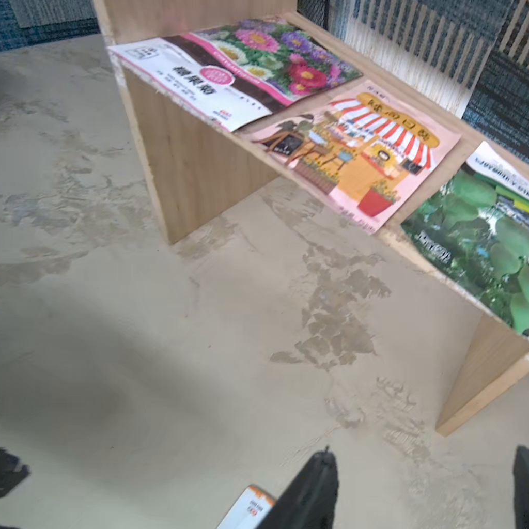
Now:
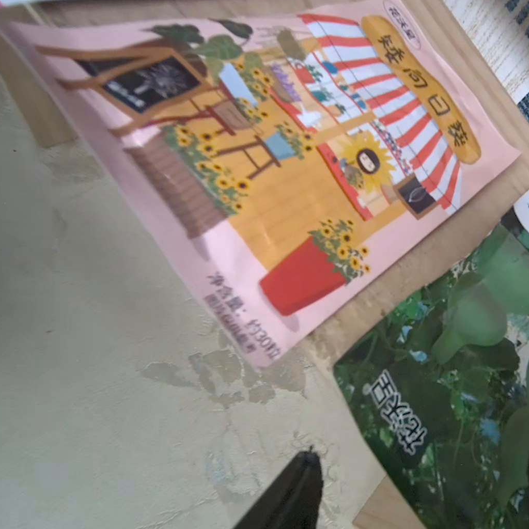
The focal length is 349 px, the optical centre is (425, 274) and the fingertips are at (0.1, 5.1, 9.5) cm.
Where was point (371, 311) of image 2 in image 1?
[406, 214]
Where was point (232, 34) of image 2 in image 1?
[306, 119]
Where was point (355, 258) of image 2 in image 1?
[393, 194]
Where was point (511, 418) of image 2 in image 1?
[492, 247]
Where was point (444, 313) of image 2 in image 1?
[443, 209]
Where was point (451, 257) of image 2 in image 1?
[437, 187]
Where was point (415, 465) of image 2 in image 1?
[449, 266]
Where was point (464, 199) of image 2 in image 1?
[436, 163]
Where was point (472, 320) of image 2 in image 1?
[459, 211]
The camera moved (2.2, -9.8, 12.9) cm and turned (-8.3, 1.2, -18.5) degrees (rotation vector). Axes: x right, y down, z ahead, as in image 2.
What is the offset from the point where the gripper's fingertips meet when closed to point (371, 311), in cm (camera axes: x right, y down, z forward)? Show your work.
Match in image 1: (406, 214)
Lens distortion: small
With the camera's turn undone = (406, 214) rotated by (8.3, -1.2, 18.5) degrees = (427, 157)
Shift in y = 157 - 311 = -154 px
Pixels from centre = 157 - 274 = -117 px
Depth = (focal length * move down - pixels from centre * move ahead) / shift = (349 * (-9.8) - (-117) * 12.9) / (-154) = (-3420.2 - (-1509.3)) / (-154) = -1910.9 / (-154) = 12.4 cm
Right of the camera = (x - centre x) * depth / focal length = (371 - 425) * 12.4 / 349 = -1.9 cm
Down from the camera = (y - centre y) * depth / focal length = (311 - 274) * 12.4 / 349 = 1.3 cm
From the fingertips = (right, down, depth) - fingertips = (-1.9, 1.3, 12.4) - (0.1, 5.1, 9.5) = (-2.0, -3.8, 2.9) cm
Between the fingers? no
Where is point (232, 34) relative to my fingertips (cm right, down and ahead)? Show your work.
Match in image 1: (306, 119)
Lens distortion: small
With the camera's turn undone = (306, 119) rotated by (8.3, -1.2, 18.5) degrees = (356, 18)
Shift in x = 356 - 232 = 124 px
Pixels from centre = 356 - 425 = -69 px
Depth = (focal length * move right - pixels from centre * move ahead) / shift = (349 * 2.2 - (-69) * 12.9) / 124 = (767.8 - (-890.1)) / 124 = 1657.9 / 124 = 13.4 cm
Right of the camera: about -7.5 cm
Down from the camera: about -8.6 cm
From the fingertips = (right, down, depth) - fingertips = (-7.5, -8.6, 13.4) - (0.1, 5.1, 9.5) = (-7.6, -13.7, 3.9) cm
Between the fingers? no
